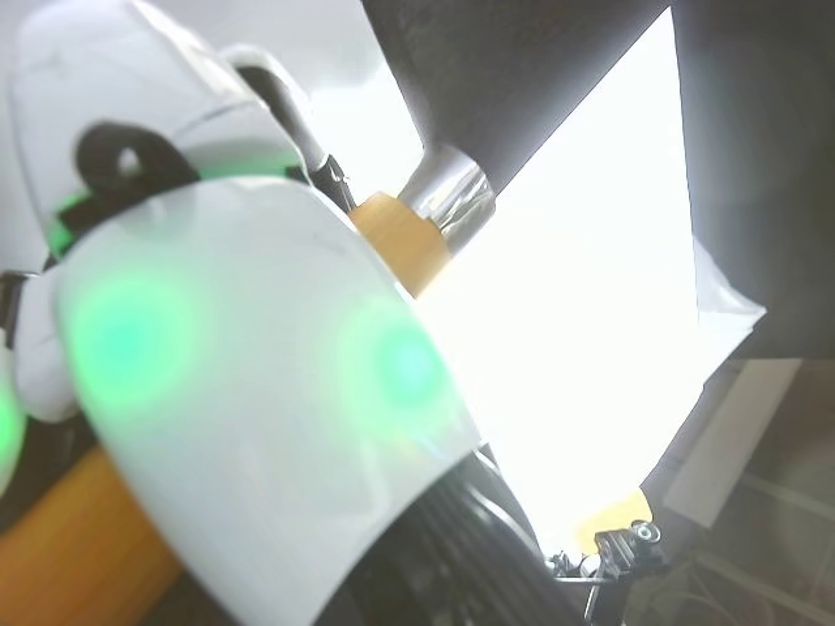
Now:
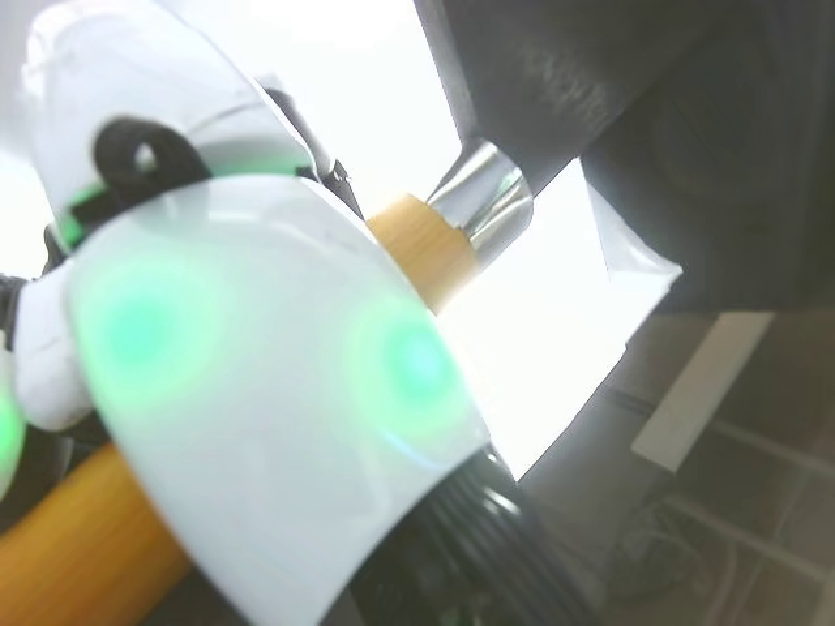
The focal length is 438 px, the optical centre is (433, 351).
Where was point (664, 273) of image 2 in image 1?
[748, 313]
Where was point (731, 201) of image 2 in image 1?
[815, 244]
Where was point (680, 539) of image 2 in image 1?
[718, 602]
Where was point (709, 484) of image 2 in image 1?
[745, 542]
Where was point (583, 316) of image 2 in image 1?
[676, 354]
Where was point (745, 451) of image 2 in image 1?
[781, 508]
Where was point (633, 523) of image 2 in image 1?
[665, 583]
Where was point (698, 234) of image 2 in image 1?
[780, 276]
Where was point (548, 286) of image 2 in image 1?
[651, 321]
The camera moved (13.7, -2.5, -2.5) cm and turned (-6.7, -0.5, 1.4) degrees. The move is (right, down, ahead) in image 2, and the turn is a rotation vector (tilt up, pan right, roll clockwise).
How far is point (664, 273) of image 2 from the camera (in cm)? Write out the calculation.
Match in image 1: (748, 313)
Lens distortion: too large to triangulate
Depth by eye ≈ 68.3 cm
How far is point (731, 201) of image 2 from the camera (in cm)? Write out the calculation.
Match in image 1: (815, 244)
Lens distortion: too large to triangulate
Depth by eye ≈ 64.5 cm
